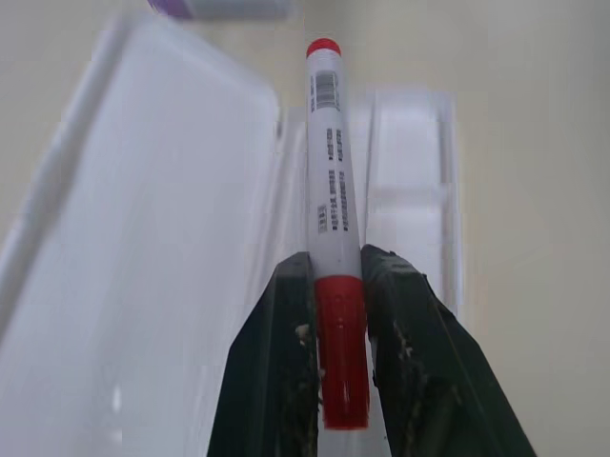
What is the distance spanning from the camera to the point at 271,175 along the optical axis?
0.20 metres

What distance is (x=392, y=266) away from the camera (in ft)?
0.26

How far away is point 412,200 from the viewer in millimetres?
181

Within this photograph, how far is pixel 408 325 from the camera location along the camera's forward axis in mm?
66

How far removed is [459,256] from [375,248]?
90mm

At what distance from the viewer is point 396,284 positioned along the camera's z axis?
0.239ft

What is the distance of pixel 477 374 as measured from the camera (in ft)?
0.20

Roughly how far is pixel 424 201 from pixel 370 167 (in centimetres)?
3.3

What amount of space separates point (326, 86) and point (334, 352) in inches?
3.42

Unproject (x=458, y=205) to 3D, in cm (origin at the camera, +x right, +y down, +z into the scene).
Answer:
(7.2, -1.2, 17.6)

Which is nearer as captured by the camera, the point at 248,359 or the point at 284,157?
the point at 248,359

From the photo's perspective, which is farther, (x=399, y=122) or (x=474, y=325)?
(x=399, y=122)

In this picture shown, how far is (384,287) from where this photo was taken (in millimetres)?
74

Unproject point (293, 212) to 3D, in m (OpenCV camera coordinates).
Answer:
(-0.005, -0.009, 0.193)

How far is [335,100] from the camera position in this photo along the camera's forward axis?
0.404 feet

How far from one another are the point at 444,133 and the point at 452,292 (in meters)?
0.08

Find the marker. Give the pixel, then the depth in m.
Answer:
(326, 228), 0.096 m

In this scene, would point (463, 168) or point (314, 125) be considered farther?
point (463, 168)
